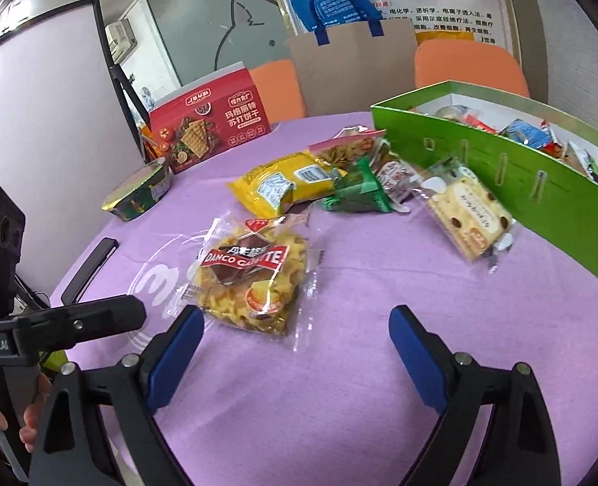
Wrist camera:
> how far away is pixel [311, 55] from the camera in this shot
Use cm. Digits only.
61.7
> Out of pixel [446, 361] and pixel [181, 301], which one is the farther away?
pixel [181, 301]
> Depth estimate for pixel [202, 203], please. Use cm. Digits only.
30.8
> Which one is less deep in the scene, pixel [315, 204] or pixel [227, 429]?
pixel [227, 429]
> Give me the depth of pixel [459, 83]. Use cm. Digits only.
25.4
> Determine the distance from pixel [446, 361] to pixel [227, 429]. Use cm. Digits only.
12.0
